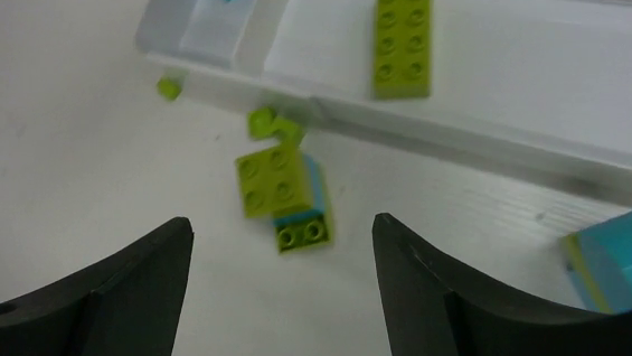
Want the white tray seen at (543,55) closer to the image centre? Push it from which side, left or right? right
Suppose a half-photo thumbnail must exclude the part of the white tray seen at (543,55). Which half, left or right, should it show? left
